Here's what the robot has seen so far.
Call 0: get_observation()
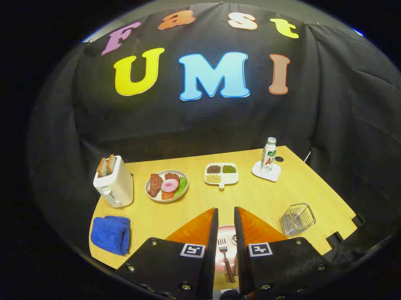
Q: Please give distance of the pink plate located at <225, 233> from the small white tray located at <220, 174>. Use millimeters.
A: ~327 mm
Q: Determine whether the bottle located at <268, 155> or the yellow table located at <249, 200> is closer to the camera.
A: the yellow table
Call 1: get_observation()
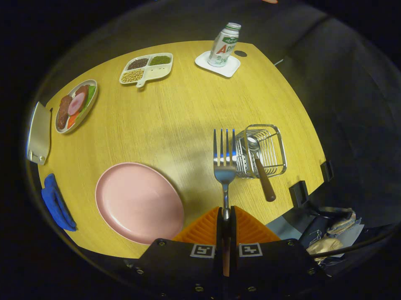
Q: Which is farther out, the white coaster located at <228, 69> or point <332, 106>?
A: point <332, 106>
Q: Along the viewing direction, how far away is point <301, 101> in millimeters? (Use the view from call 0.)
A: ~654 mm
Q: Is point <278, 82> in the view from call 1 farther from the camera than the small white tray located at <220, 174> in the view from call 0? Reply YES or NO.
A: NO
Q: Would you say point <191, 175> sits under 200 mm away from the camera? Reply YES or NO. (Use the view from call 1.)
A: NO
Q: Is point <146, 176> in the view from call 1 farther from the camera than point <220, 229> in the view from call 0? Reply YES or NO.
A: NO
